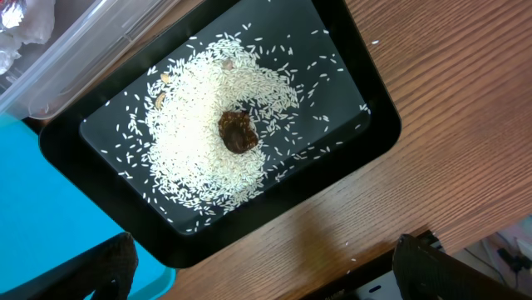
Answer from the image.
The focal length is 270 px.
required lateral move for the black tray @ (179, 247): Left.
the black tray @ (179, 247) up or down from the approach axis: Down.
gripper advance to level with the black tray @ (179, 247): 0.157 metres.
